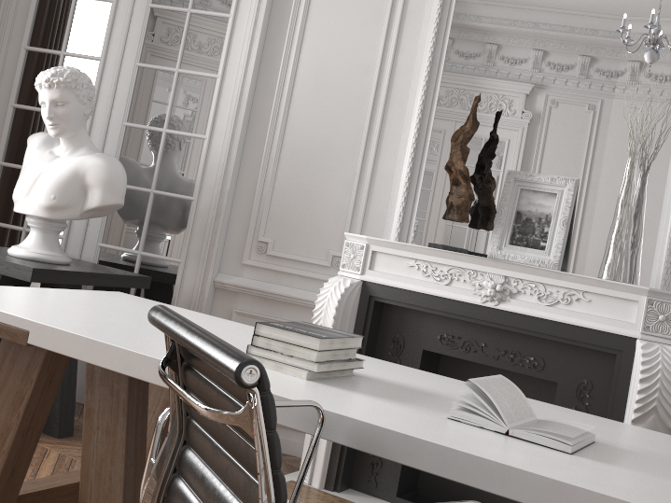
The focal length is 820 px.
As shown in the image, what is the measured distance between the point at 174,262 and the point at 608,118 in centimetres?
228

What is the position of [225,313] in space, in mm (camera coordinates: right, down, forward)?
(-575, 319, 4357)

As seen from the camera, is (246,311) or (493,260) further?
(246,311)

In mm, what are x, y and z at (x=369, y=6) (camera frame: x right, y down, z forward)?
(176, -1282, 4241)

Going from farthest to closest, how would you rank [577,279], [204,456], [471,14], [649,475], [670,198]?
[471,14] → [670,198] → [577,279] → [649,475] → [204,456]

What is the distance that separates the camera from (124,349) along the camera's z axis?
198 cm

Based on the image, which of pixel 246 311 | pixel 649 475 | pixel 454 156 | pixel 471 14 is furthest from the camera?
pixel 246 311

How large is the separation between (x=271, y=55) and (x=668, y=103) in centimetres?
201

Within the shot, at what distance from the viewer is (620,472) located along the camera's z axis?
165 cm

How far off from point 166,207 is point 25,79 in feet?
3.72

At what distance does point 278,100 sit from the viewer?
433 cm

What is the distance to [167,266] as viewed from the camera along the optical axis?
438 cm

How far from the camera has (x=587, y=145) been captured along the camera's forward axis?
12.2 feet

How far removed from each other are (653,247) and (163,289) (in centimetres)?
243

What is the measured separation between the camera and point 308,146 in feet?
14.1

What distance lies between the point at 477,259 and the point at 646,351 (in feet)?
2.49

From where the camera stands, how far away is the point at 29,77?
4588mm

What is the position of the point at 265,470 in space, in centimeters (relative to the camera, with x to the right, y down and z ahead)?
(-9, 28, 109)

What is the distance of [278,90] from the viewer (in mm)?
4321

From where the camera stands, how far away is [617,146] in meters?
3.64

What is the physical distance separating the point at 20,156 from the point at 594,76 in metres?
3.07

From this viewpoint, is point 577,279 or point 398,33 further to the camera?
point 398,33
